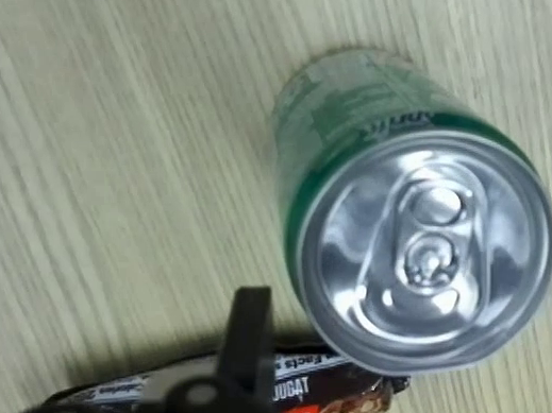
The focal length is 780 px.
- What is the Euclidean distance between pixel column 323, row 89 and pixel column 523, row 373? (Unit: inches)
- Roughly 6 inches in a straight line.
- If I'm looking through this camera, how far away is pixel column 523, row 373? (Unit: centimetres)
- The camera is 29 centimetres from pixel column 523, row 373.
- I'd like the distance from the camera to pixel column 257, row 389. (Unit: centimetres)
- 13 centimetres or so.
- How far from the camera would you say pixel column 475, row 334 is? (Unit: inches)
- Roughly 6 inches.
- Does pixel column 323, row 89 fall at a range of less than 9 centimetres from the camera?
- No.
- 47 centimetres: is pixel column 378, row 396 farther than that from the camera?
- No.
